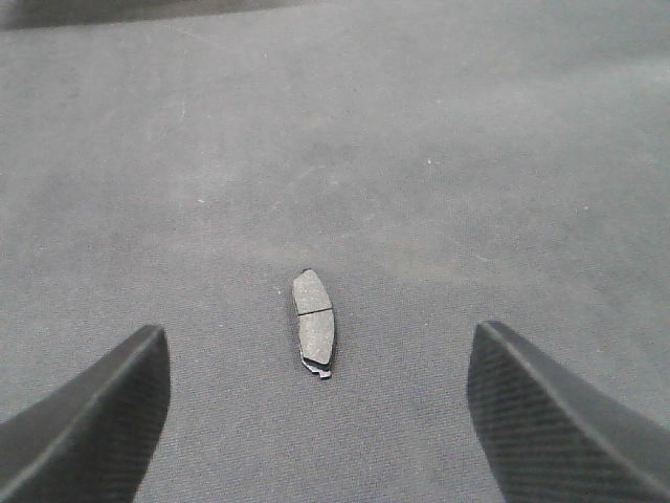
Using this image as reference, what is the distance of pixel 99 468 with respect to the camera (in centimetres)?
7.4

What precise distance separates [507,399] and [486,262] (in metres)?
0.458

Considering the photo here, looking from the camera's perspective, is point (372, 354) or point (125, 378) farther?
point (372, 354)

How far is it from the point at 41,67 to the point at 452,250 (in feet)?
2.176

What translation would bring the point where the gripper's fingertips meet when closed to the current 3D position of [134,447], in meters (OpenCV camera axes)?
(-0.033, 0.009, -0.029)

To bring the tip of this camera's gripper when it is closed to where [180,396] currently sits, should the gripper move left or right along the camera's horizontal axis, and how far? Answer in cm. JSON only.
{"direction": "left", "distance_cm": 10.2}

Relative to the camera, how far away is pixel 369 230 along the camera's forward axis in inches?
22.10

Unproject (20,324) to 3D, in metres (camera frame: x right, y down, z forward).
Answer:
(-0.289, 0.092, 0.498)

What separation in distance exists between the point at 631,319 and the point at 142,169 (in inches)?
21.62

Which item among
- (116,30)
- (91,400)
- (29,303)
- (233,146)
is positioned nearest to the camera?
(91,400)

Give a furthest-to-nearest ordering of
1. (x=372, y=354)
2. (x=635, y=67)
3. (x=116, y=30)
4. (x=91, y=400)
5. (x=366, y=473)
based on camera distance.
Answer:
(x=116, y=30) > (x=635, y=67) > (x=372, y=354) > (x=366, y=473) > (x=91, y=400)

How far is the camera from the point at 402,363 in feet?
1.517

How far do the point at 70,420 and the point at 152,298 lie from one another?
1.494ft

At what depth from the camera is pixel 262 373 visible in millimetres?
460

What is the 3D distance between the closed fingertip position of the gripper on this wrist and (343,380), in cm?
34.9

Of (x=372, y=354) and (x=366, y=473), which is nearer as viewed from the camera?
(x=366, y=473)

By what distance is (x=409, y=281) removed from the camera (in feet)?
1.696

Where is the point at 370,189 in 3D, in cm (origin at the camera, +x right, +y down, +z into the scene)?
(5.4, -4.5, 60.0)

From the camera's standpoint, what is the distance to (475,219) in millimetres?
565

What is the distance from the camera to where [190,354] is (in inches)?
18.70

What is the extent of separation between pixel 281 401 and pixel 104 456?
0.386 metres

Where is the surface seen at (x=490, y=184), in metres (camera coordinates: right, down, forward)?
(0.192, -0.049, 0.598)

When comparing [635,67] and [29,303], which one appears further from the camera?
[635,67]

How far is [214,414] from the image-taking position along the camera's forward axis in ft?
1.441

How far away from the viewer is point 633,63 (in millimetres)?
745

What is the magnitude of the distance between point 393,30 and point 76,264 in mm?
579

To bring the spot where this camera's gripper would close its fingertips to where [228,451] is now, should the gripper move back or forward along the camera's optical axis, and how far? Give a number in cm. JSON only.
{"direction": "forward", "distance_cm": 30.0}
